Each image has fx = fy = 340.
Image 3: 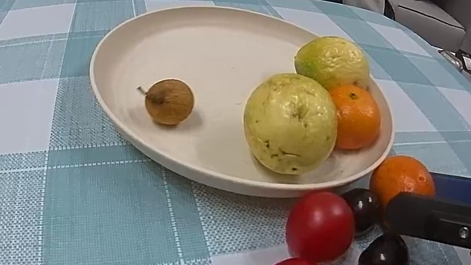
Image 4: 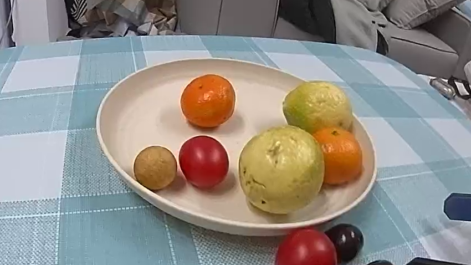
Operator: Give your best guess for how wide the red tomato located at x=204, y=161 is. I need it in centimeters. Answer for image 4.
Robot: 3 cm
